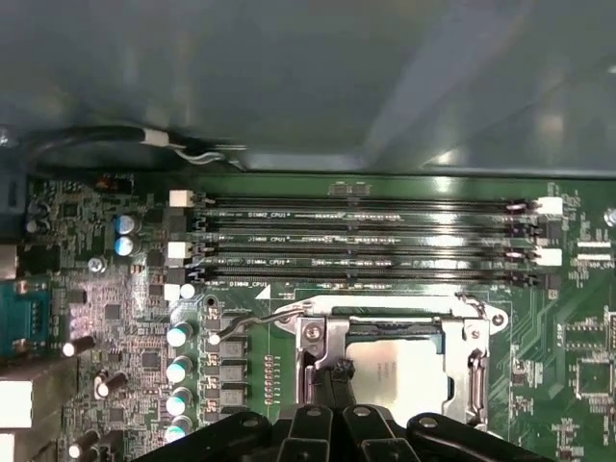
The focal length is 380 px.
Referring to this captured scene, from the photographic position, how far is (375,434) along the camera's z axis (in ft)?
0.31

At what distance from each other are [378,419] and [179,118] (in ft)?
0.34

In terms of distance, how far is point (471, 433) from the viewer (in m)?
0.10

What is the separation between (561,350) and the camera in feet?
0.56

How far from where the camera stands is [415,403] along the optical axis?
6.42 inches

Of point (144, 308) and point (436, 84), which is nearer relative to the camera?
point (436, 84)

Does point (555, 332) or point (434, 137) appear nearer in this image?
point (434, 137)

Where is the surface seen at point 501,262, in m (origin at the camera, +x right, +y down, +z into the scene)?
(0.085, 0.011, 0.166)

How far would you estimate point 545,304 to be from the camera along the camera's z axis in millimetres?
170

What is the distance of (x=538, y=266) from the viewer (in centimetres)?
15.7

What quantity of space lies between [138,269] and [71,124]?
0.07m

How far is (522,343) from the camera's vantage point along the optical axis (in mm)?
170

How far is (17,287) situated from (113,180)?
0.06 meters

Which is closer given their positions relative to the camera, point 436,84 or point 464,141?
point 436,84

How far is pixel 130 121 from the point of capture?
0.11m

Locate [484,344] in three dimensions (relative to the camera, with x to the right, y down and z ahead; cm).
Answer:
(7.7, 4.7, 16.4)

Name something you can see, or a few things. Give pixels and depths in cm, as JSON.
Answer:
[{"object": "green board", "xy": [97, 290], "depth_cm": 16.7}, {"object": "cpu", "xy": [399, 376], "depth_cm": 16.2}, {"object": "socket", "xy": [472, 357], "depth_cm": 16.4}]

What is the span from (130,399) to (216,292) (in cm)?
6.1
